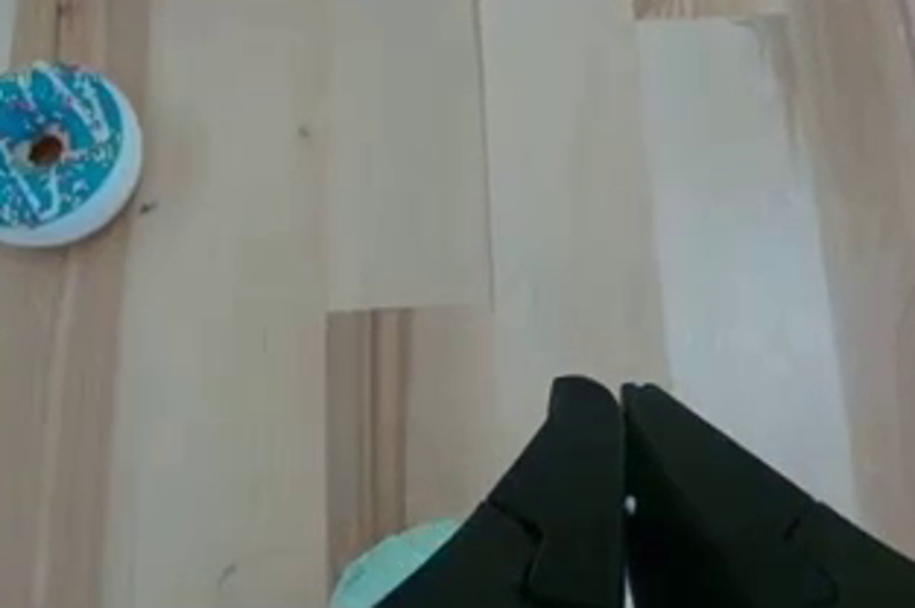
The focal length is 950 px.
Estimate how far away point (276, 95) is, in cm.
26.2
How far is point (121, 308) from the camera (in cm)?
24.6
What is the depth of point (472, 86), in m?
0.263
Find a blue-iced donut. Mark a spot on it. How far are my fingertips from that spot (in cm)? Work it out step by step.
Where the fingertips would meet: at (617, 420), depth ≈ 10.9 cm
Blue-iced donut: at (45, 133), depth ≈ 24.5 cm
Forward = object depth - fingertip depth = 24.5 - 10.9 = 13.6 cm
Right of the fingertips ≈ -13.5 cm
Down from the fingertips ≈ -5.1 cm
Total distance = √(forward² + right² + down²) = √(13.6² + (-13.5)² + (-5.1)²) = 19.8 cm
